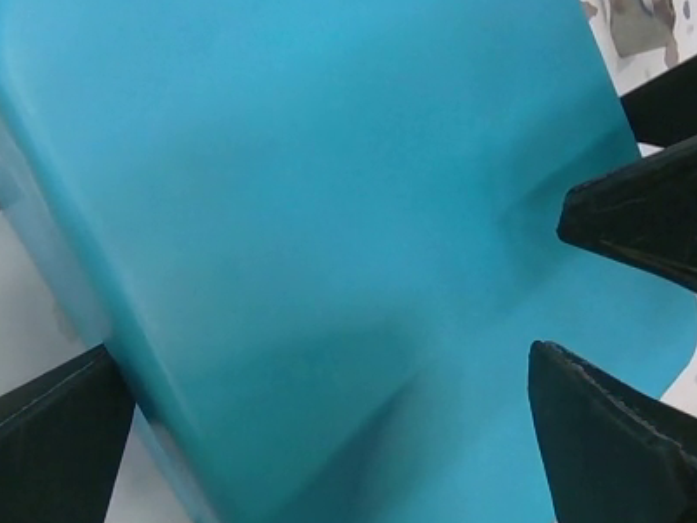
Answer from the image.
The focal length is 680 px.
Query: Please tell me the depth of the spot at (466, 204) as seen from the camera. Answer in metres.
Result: The photo places the spot at (466, 204) at a depth of 0.180 m.
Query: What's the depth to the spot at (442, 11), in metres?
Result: The distance between the lens and the spot at (442, 11) is 0.179 m.
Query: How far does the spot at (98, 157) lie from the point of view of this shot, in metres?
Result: The photo places the spot at (98, 157) at a depth of 0.127 m.
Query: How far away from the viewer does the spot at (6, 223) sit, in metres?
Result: The depth of the spot at (6, 223) is 0.192 m.
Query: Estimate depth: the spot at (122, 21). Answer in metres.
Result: From where the picture was taken, the spot at (122, 21) is about 0.131 m away.
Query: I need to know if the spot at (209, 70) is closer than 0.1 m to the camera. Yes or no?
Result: No
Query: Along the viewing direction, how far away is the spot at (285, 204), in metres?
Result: The spot at (285, 204) sits 0.149 m from the camera.
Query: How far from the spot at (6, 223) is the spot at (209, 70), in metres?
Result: The distance of the spot at (209, 70) from the spot at (6, 223) is about 0.090 m.
